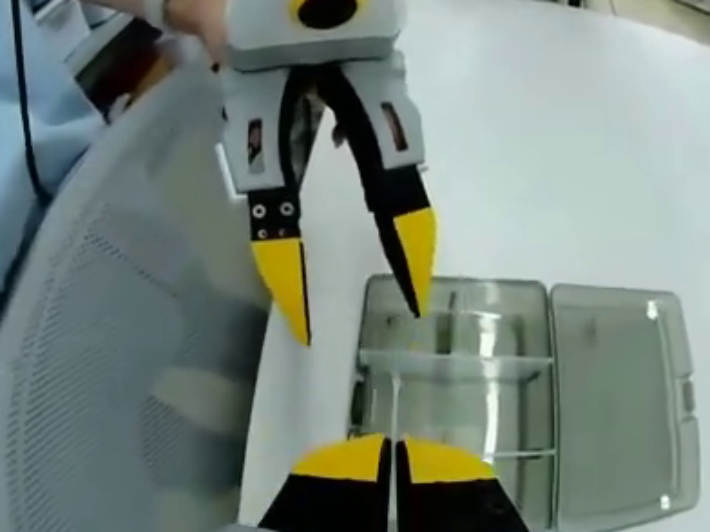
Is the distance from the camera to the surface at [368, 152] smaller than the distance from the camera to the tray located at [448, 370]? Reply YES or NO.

YES

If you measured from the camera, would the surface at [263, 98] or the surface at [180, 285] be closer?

The surface at [263, 98]

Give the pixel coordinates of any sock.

No sock in view

